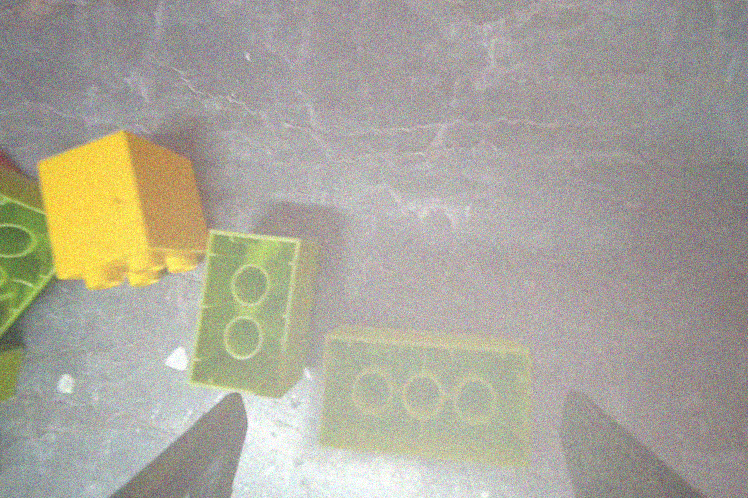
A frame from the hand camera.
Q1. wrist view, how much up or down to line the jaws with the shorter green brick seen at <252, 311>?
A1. Up by 1.0 centimeters

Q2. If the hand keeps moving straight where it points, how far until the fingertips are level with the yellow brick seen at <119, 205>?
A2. 3.6 centimeters

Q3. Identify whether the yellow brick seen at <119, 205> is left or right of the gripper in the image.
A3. Left

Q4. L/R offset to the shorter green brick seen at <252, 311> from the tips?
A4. Left by 5.2 centimeters

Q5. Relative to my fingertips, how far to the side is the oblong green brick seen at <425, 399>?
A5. Right by 1.0 centimeters

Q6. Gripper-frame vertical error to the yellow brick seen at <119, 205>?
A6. Up by 4.7 centimeters

